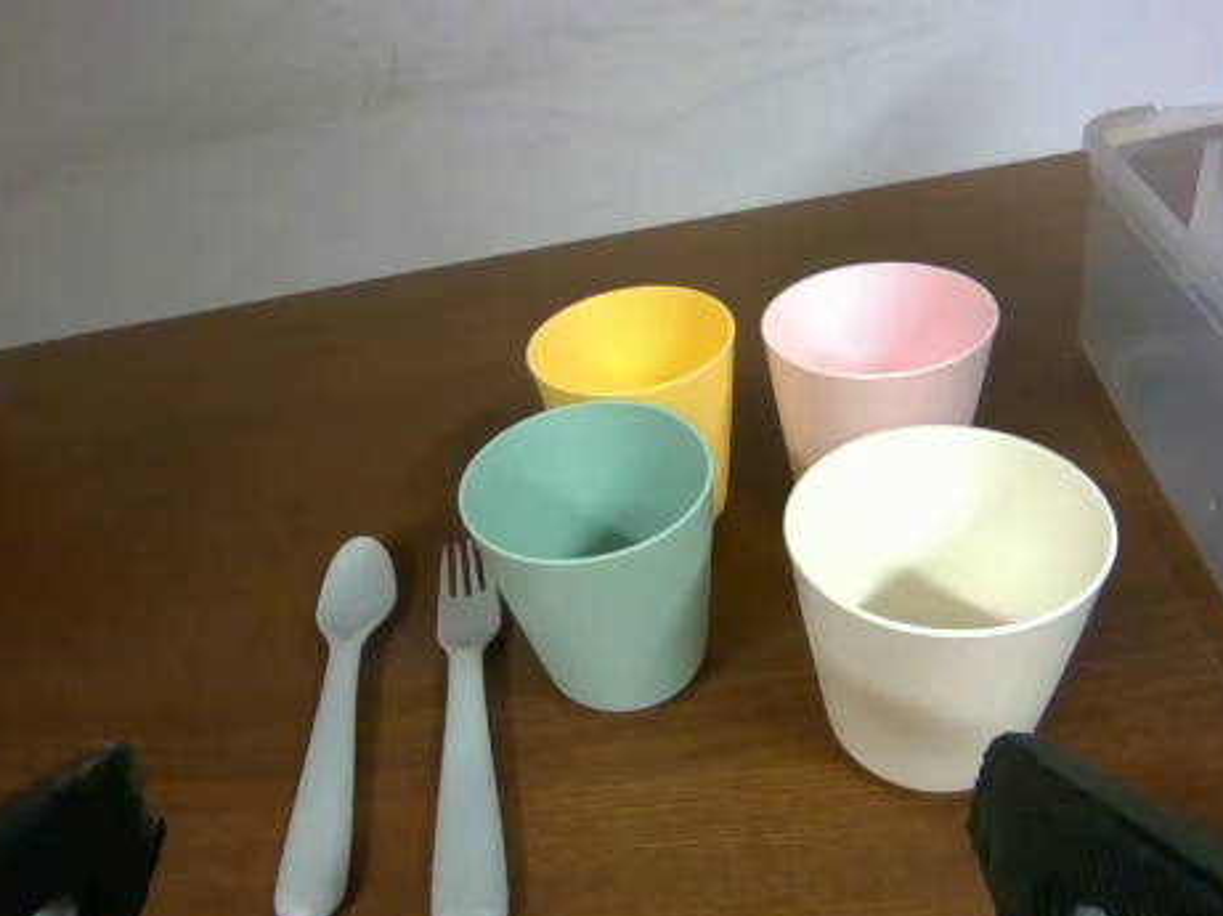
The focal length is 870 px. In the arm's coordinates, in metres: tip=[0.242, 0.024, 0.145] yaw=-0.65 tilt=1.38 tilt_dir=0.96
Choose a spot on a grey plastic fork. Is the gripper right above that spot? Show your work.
Grey plastic fork: at (468, 898)
Where the gripper would land: below the picture
Gap right in the picture ≈ -0.059 m
Gap up in the picture ≈ 0.067 m
Picture right, in the arm's axes = (cos(yaw), sin(yaw)) = (cos(-0.65), sin(-0.65)) = (0.796, -0.605)
Picture up, in the arm's axes = (-sin(yaw), cos(yaw)) = (0.605, 0.796)
Move = gap right · picture right + gap up · picture up = -0.059 · (0.796, -0.605) + 0.067 · (0.605, 0.796) = (-0.006, 0.089) m
New position = tip + move = (0.242, 0.024) + (-0.006, 0.089) = (0.236, 0.113) m
Length of the move = √((-0.006)² + 0.089²) = 0.089 m
Lined up (within 0.02 m)? 0.089 ≥ 0.02, so no
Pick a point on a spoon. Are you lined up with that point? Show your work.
Spoon: at (362, 588)
Where the gripper would land: below the picture
Gap right in the picture ≈ -0.118 m
Gap up in the picture ≈ 0.201 m
Picture right, in the arm's axes = (cos(yaw), sin(yaw)) = (cos(-0.65), sin(-0.65)) = (0.796, -0.605)
Picture up, in the arm's axes = (-sin(yaw), cos(yaw)) = (0.605, 0.796)
Move = gap right · picture right + gap up · picture up = -0.118 · (0.796, -0.605) + 0.201 · (0.605, 0.796) = (0.028, 0.231) m
New position = tip + move = (0.242, 0.024) + (0.028, 0.231) = (0.270, 0.255) m
Length of the move = √(0.028² + 0.231²) = 0.233 m
Lined up (within 0.02 m)? 0.233 ≥ 0.02, so no
